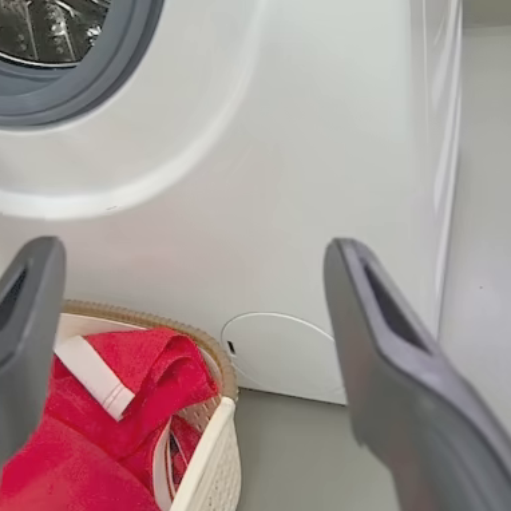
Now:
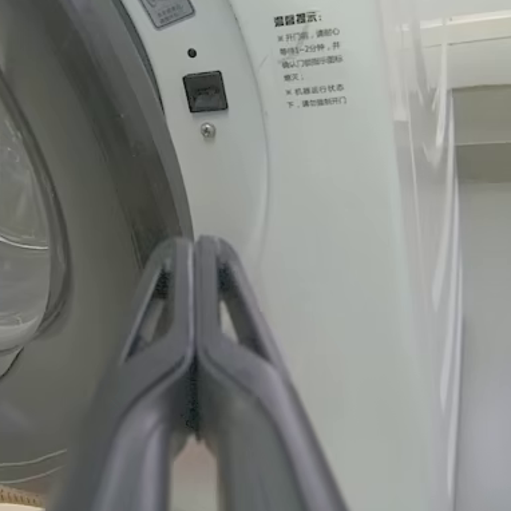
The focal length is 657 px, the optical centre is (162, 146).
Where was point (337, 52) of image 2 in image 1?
out of view
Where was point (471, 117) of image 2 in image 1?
out of view
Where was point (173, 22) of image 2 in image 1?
out of view
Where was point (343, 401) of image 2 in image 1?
[342, 181]
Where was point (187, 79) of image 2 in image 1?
out of view
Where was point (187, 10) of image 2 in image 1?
out of view
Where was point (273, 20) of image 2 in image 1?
out of view
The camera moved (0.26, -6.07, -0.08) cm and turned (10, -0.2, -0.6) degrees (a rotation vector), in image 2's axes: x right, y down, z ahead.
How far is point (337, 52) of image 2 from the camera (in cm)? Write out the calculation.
Same point in image 1: out of view, so can't triangulate
Depth by eye ~ 29.7 cm
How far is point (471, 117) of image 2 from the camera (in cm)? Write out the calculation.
Same point in image 1: out of view, so can't triangulate
Depth by eye ~ 107.5 cm
